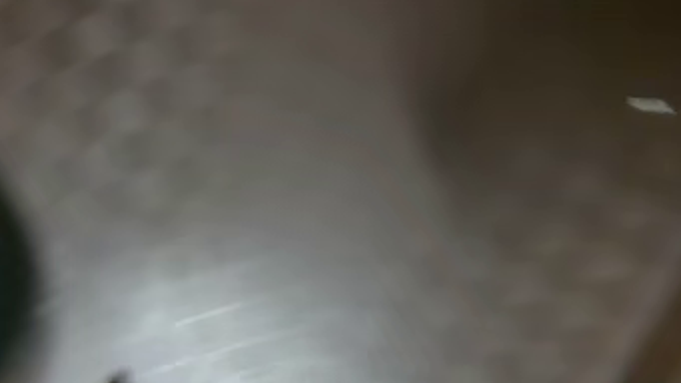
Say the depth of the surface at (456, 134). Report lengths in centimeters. Its depth is about 19.2 centimeters.
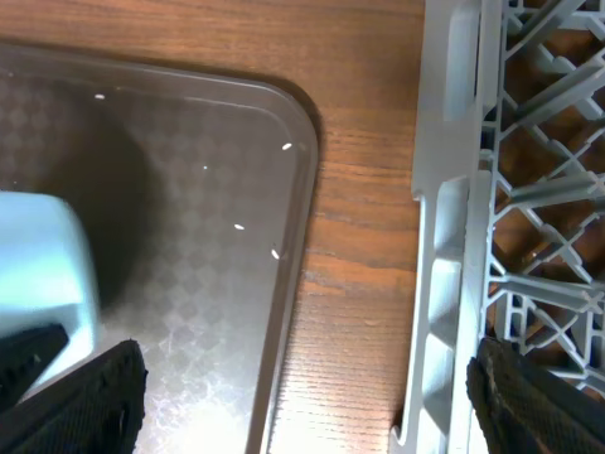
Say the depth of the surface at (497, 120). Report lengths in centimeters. Its depth is about 18.0 centimeters.
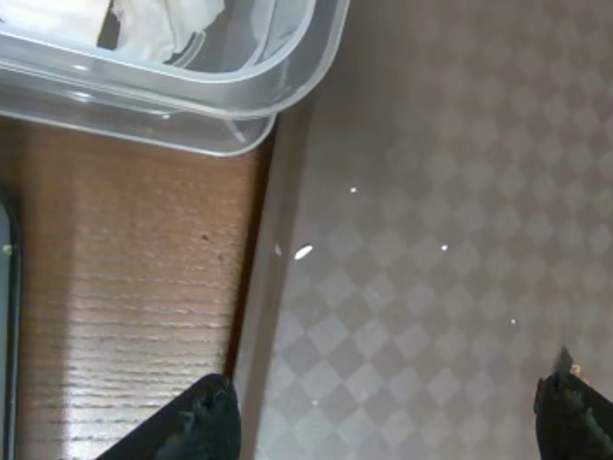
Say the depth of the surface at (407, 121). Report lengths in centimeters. Its depth is about 21.5 centimeters.
